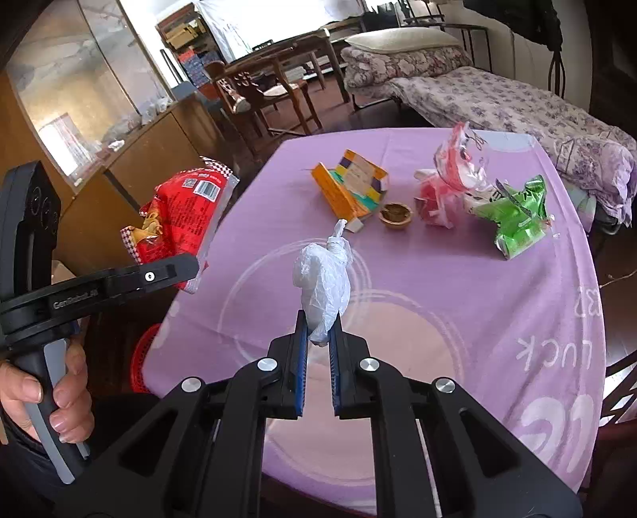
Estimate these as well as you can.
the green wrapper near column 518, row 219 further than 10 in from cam no
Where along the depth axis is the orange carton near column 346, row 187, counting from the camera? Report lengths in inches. 12 in
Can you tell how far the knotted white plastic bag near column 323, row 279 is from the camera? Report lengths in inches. 4 in
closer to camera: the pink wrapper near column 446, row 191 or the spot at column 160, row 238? the spot at column 160, row 238
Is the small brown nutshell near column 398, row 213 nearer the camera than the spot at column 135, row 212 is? yes
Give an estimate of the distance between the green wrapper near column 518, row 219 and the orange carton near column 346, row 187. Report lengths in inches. 8 in
